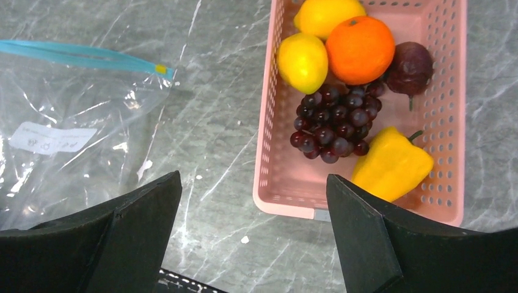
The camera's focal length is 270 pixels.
the round fruit near x=301, y=53 left/right of gripper = Right.
gripper approach offset of the basket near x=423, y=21 = 27.7 centimeters.
remaining stroke from the jaw tips to the pepper = 8.1 centimeters.
lateral gap from the fingertips to the basket = 22.2 centimeters right.
the orange ball sideways distance from gripper = 10.8 centimeters right.
fingertip-to-zipper distance = 33.9 centimeters.
required lateral move for the pepper = Right.
